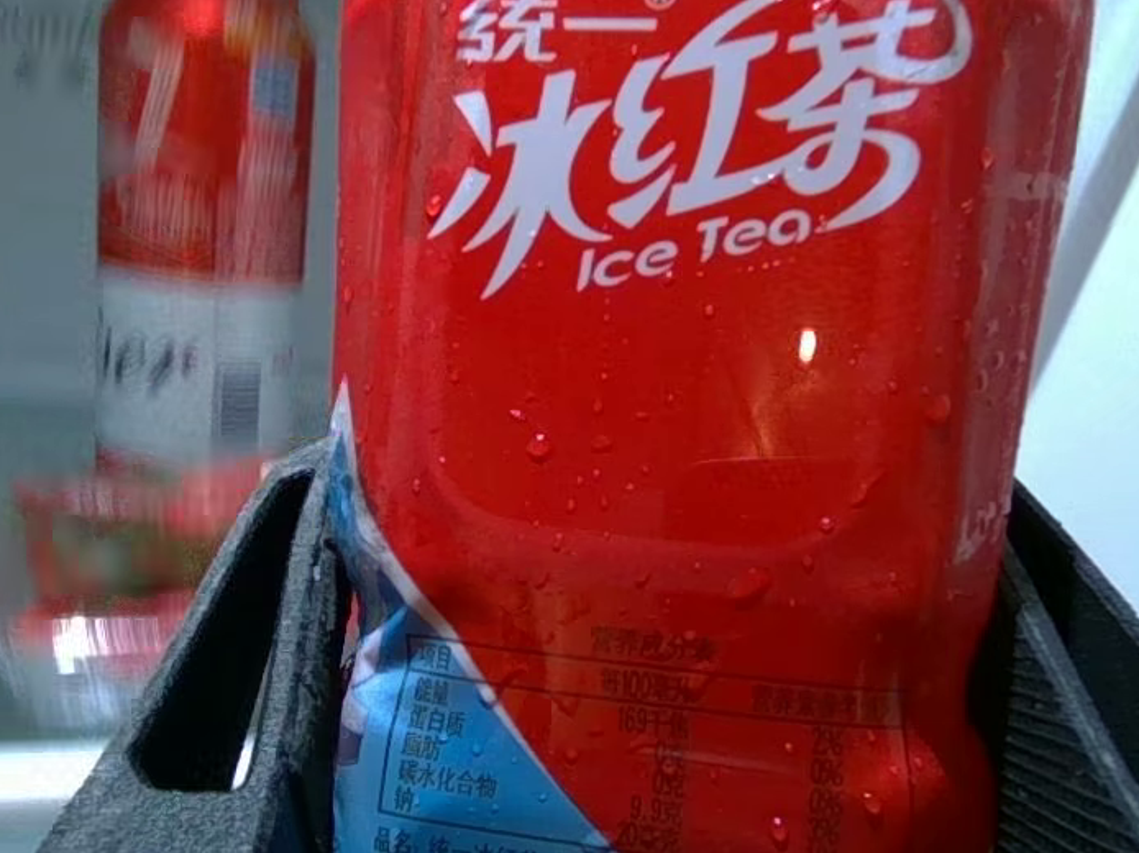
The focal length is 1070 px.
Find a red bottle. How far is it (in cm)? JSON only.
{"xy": [708, 118], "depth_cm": 7.3}
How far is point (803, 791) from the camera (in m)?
0.073
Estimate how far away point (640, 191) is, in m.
0.074
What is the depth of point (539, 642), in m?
0.076
